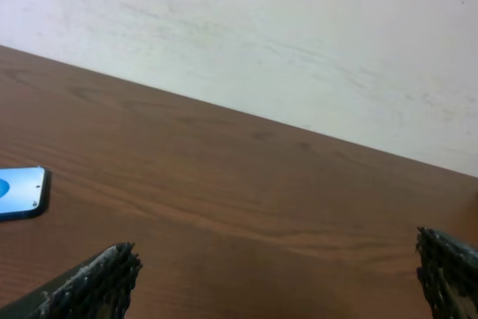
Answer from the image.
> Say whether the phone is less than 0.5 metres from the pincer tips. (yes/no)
Yes.
